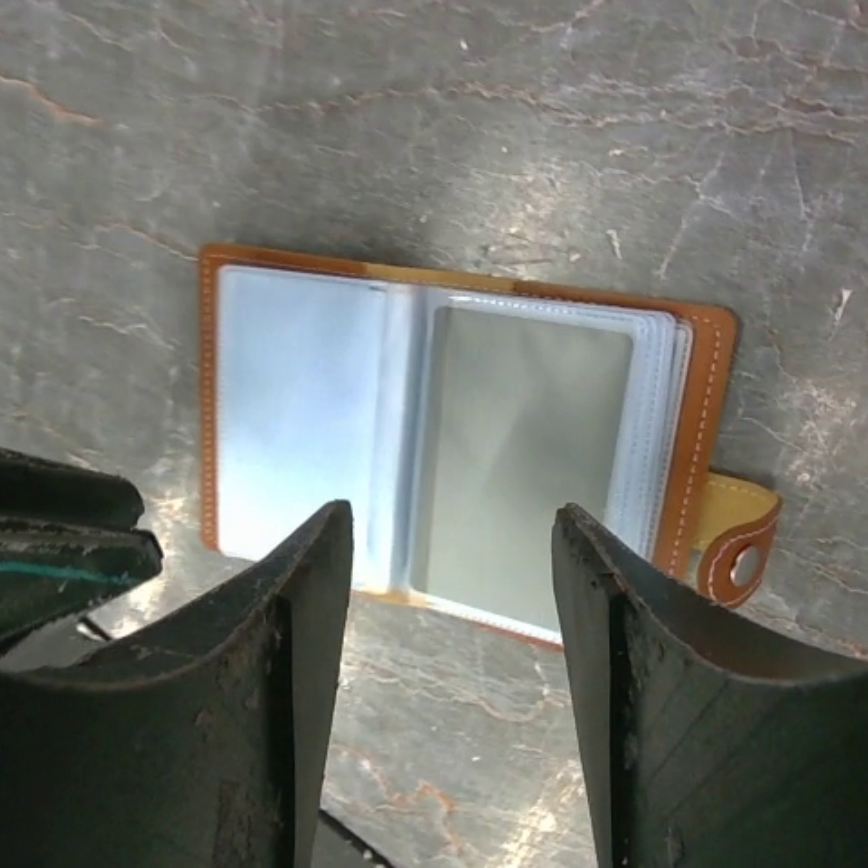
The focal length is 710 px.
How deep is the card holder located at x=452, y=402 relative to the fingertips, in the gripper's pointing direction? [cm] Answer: 5.2 cm.
